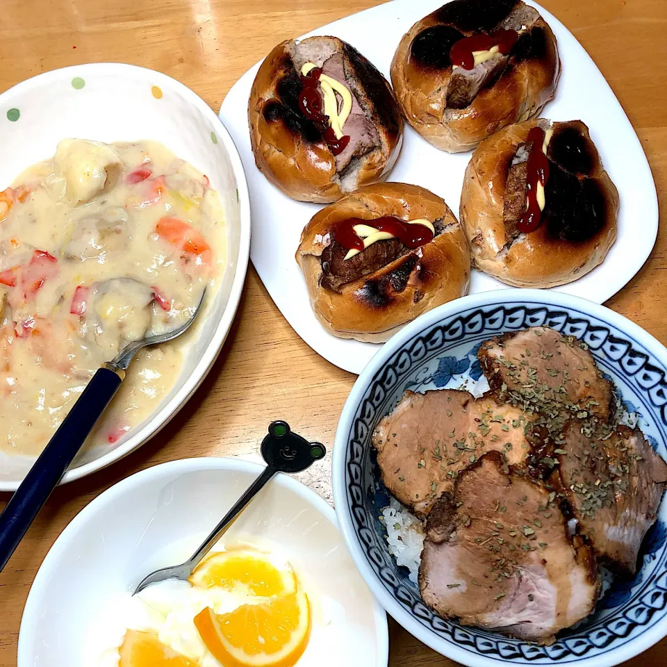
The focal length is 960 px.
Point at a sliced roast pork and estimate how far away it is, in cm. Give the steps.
Pixel: (505, 556)
Edge pixels: (444, 495), (574, 622)
Size in pixels = sqrt((574 - 444)**2 + (622 - 495)**2) = 182 px
Real size ~ 7.9 cm
Distance = focal length * real size / size in pixels = 960 * 7.9 / 182 = 41.7 cm
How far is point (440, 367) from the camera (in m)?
0.466
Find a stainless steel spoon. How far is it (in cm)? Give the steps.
Pixel: (276, 461)
Edge pixels: (136, 593), (303, 438)
Size in pixels = sqrt((303 - 136)**2 + (593 - 438)**2) = 228 px
Real size ~ 11.3 cm
Distance = focal length * real size / size in pixels = 960 * 11.3 / 228 = 47.6 cm
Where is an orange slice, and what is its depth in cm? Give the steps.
Pixel: (246, 574)
Edge pixels: (196, 568), (296, 579)
Size in pixels = sqrt((296 - 196)**2 + (579 - 568)**2) = 101 px
Real size ~ 4.9 cm
Distance = focal length * real size / size in pixels = 960 * 4.9 / 101 = 46.6 cm
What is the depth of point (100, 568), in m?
0.465
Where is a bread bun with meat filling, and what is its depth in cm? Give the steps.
Pixel: (383, 262)
Edge pixels: (310, 294), (460, 227)
Size in pixels = sqrt((460 - 310)**2 + (294 - 227)**2) = 164 px
Real size ~ 8.4 cm
Distance = focal length * real size / size in pixels = 960 * 8.4 / 164 = 49.2 cm
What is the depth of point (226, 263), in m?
0.508
